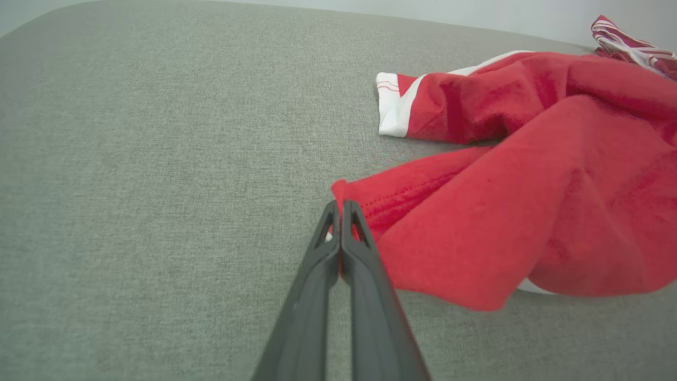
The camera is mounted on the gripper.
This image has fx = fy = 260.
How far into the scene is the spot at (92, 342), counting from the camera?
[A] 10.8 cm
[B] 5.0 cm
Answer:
[A]
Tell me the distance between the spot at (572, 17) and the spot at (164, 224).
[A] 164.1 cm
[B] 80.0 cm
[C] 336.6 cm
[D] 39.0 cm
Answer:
[B]
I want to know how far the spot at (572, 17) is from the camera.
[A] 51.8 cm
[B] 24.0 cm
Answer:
[A]
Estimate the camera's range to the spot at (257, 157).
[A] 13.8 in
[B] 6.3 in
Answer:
[B]
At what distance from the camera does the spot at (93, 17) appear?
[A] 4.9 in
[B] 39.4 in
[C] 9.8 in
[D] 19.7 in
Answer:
[C]
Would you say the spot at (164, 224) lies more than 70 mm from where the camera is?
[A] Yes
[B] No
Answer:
[A]
